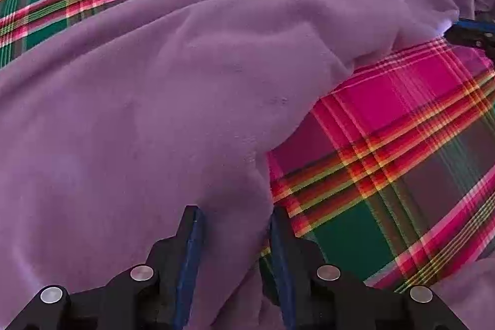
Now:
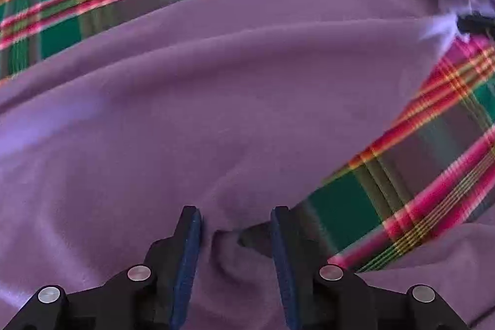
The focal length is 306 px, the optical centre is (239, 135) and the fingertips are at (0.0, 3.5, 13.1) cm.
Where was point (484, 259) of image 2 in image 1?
out of view
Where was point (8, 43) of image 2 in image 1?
out of view
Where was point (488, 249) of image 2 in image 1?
out of view
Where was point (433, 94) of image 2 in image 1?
[452, 108]
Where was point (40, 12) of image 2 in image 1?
[28, 14]
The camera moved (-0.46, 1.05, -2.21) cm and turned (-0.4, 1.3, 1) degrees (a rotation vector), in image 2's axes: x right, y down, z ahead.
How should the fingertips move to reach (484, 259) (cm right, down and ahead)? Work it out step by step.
Same point in image 1: out of view, so can't triangulate
Estimated depth ≈ 13.2 cm
Right of the camera ≈ 15.2 cm
Down from the camera ≈ 7.7 cm
From the fingertips = (right, down, depth) - fingertips = (15.2, 7.7, 13.2) - (0.0, 3.5, 13.1) = (15.2, 4.2, 0.1) cm
Between the fingers? no
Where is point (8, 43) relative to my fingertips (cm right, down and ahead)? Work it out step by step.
Same point in image 1: out of view, so can't triangulate
Estimated depth ≈ 19.1 cm
Right of the camera ≈ -19.1 cm
Down from the camera ≈ -7.7 cm
From the fingertips = (right, down, depth) - fingertips = (-19.1, -7.7, 19.1) - (0.0, 3.5, 13.1) = (-19.1, -11.2, 6.0) cm
Between the fingers? no
